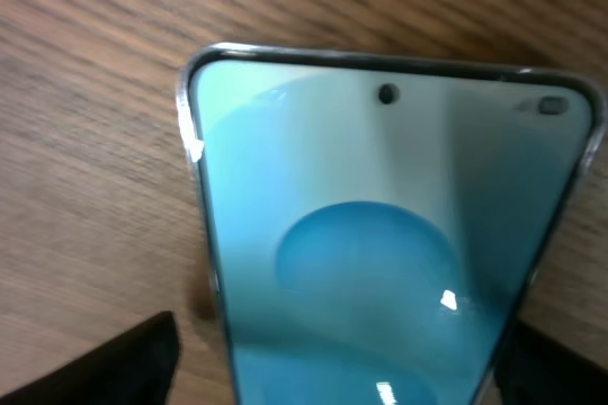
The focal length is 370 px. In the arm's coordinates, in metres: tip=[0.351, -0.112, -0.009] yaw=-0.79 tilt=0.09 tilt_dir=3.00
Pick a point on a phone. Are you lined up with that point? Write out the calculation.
Phone: at (391, 167)
Spot straight below the gripper: (336, 332)
Offset right in the picture ~ 0.011 m
Offset up in the picture ~ 0.048 m
Picture right, in the arm's axes = (cos(yaw), sin(yaw)) = (cos(-0.79), sin(-0.79)) = (0.704, -0.710)
Picture up, in the arm's axes = (-sin(yaw), cos(yaw)) = (0.710, 0.704)
Move = offset right * picture right + offset up * picture up = 0.011 * (0.704, -0.710) + 0.048 * (0.710, 0.704) = (0.042, 0.026) m
Target = tip + move = (0.351, -0.112) + (0.042, 0.026) = (0.393, -0.086) m
Length of the move = sqrt(0.042**2 + 0.026**2) = 0.049 m
Lined up (within 0.02 m)? 0.049 >= 0.02, so no
